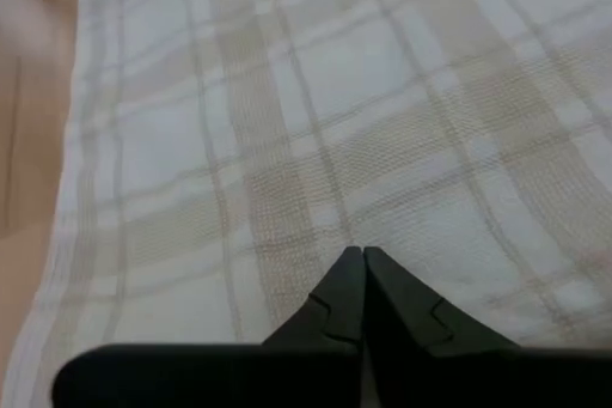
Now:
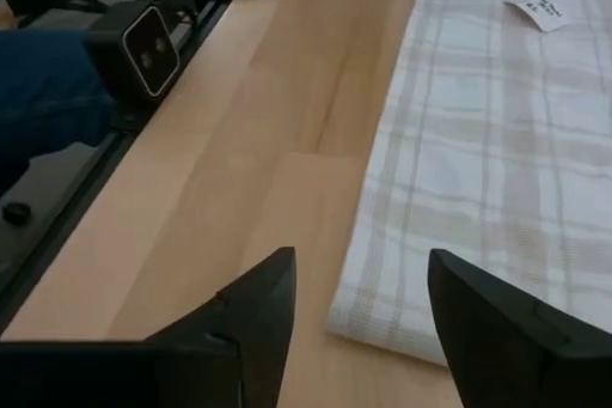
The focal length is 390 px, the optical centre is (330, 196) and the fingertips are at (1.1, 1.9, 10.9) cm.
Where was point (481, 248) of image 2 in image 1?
[221, 235]
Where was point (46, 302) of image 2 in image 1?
out of view
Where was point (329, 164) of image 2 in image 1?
[23, 240]
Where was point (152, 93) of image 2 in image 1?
out of view
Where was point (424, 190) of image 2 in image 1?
[137, 192]
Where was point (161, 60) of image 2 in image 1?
out of view
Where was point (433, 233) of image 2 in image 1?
[158, 252]
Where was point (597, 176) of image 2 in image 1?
[347, 29]
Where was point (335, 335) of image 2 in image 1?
out of view
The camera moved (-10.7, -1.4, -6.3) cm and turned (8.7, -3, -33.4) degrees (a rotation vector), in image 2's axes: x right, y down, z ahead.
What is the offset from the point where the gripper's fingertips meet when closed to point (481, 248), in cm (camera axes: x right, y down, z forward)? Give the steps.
Same point in image 1: (221, 235)
Lens distortion: small
Corrected for the turn = (221, 235) rotated by (-8.7, 3, 33.4) degrees = (220, 230)
Shift in x = 220 - 481 = -261 px
Pixels from centre = 220 - 330 = -110 px
Depth = (focal length * move right - pixels from centre * move ahead) / shift = (390 * (-10.7) - (-110) * (-6.3)) / (-261) = (-4173 - 693) / (-261) = -4866 / (-261) = 18.6 cm
Right of the camera = (x - centre x) * depth / focal length = (481 - 330) * 18.6 / 390 = 7.2 cm
Down from the camera = (y - centre y) * depth / focal length = (248 - 196) * 18.6 / 390 = 2.5 cm
Offset = (right, down, depth) - fingertips = (7.2, 2.5, 18.6) - (1.1, 1.9, 10.9) = (6.1, 0.6, 7.7) cm
Between the fingers? no
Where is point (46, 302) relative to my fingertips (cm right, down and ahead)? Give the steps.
Same point in image 1: out of view, so can't triangulate
Depth by eye ≈ 17.4 cm
Right of the camera ≈ -12.9 cm
Down from the camera ≈ 4.8 cm
Offset = (right, down, depth) - fingertips = (-12.9, 4.8, 17.4) - (1.1, 1.9, 10.9) = (-14.0, 2.9, 6.5) cm
Between the fingers? no
